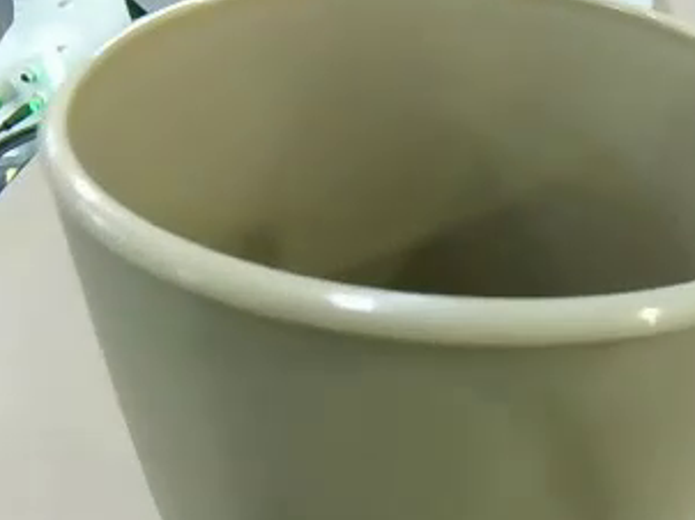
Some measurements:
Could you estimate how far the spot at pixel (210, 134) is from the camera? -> ~4.3 inches.
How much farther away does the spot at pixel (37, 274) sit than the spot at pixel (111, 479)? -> ~4.2 inches.
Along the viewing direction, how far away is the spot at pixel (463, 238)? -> ~4.9 inches.
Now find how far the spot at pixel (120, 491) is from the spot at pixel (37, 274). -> ~5.8 inches.
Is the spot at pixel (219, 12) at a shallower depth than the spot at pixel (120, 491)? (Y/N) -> Y.
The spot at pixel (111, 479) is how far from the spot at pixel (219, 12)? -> ~7.8 inches.
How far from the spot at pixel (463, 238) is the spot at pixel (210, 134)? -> ~1.6 inches.
